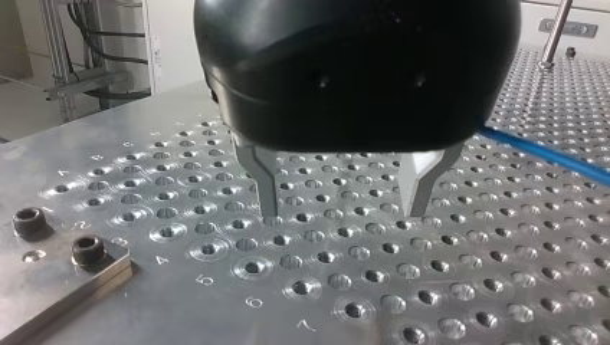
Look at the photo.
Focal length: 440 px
The spot at pixel column 205, row 141 is more remote from the camera than the spot at pixel column 547, row 311 by 0.098 meters.
